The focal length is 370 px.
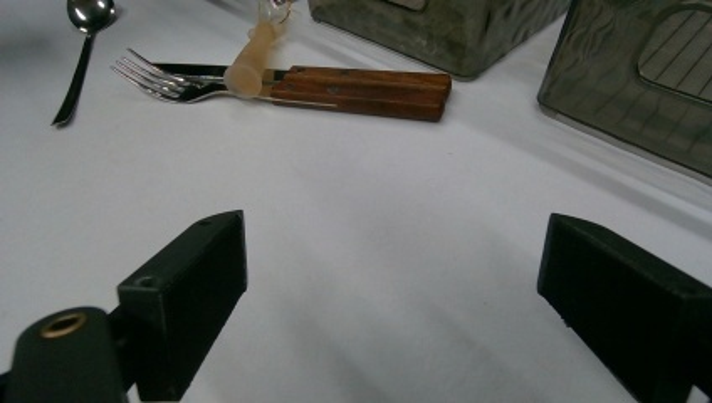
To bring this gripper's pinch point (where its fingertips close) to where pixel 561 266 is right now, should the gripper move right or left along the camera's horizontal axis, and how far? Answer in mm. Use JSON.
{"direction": "right", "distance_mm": 40}

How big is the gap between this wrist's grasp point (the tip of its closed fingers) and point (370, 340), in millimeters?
44

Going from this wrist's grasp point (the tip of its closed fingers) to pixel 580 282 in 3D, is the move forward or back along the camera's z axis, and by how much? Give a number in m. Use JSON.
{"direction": "back", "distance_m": 0.033}

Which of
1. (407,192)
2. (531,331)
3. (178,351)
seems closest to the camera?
(178,351)

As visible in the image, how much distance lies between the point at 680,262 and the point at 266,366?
15.4 centimetres

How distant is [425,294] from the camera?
0.440ft

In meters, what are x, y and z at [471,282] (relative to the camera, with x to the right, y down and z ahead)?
(0.043, 0.030, 0.135)

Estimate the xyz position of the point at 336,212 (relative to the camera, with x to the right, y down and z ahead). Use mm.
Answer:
(-8, 5, 162)

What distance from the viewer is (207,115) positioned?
0.714ft

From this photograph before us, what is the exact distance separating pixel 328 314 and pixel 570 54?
15.8 cm

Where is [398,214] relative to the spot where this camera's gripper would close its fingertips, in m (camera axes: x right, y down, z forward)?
(0.010, -0.001, 0.046)

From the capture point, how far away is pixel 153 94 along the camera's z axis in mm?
236

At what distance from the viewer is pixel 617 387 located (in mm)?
111

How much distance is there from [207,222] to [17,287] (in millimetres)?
131

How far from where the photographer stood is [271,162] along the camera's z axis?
187 millimetres

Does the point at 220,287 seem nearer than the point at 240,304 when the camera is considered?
Yes

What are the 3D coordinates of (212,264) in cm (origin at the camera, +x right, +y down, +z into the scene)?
(-2.9, 1.3, 7.3)

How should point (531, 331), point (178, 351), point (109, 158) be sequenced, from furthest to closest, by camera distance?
point (109, 158) → point (531, 331) → point (178, 351)

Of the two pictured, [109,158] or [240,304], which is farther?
[109,158]

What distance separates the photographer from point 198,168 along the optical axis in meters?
0.19

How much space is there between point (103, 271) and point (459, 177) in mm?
161

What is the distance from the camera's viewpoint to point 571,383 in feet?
0.37

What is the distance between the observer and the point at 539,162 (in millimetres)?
171

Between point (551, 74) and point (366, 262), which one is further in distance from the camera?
point (551, 74)

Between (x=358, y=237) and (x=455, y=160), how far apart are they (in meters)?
0.06

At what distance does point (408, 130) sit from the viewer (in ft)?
0.63
